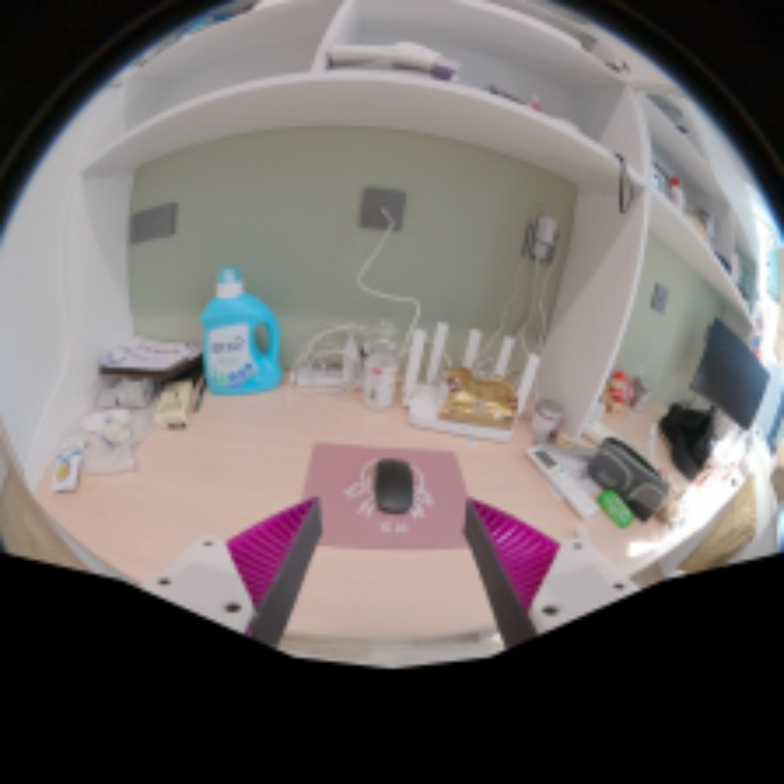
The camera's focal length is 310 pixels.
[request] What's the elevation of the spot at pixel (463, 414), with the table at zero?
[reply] 0.054 m.
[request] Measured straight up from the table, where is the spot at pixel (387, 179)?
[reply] 0.480 m.
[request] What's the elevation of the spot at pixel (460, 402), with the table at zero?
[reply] 0.072 m.
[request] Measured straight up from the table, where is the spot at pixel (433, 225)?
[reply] 0.390 m.
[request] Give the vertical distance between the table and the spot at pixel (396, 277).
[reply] 0.260 m.
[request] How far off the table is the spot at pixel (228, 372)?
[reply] 0.063 m.
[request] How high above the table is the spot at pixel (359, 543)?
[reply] 0.000 m.
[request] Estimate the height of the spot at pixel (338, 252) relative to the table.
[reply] 0.303 m.
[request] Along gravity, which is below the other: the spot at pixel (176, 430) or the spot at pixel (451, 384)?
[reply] The spot at pixel (176, 430).
